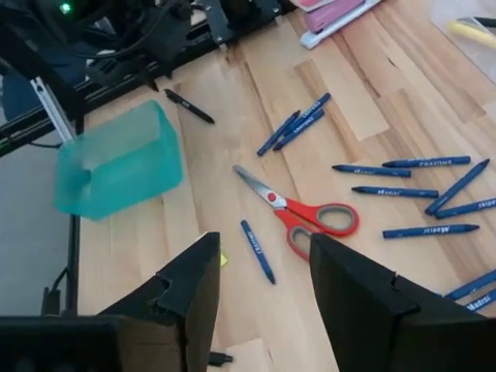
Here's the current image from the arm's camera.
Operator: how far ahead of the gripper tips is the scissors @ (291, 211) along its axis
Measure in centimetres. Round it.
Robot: I'd say 27 centimetres.
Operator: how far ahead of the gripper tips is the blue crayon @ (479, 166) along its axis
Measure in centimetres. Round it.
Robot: I'd say 24 centimetres.
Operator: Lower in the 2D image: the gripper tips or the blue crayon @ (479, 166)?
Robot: The gripper tips are lower in the 2D image.
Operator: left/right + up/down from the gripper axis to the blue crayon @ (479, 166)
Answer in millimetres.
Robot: It's 246 millimetres right and 46 millimetres down in the gripper's frame.
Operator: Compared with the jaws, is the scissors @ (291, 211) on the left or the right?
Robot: Right, as far as I can tell.
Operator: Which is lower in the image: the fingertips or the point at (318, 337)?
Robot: In the image, the point at (318, 337) appears lower than the fingertips.
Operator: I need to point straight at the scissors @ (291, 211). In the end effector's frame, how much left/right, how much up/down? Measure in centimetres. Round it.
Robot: To line the gripper up with the scissors @ (291, 211) in its own frame, it should move 6 centimetres right and 11 centimetres down.
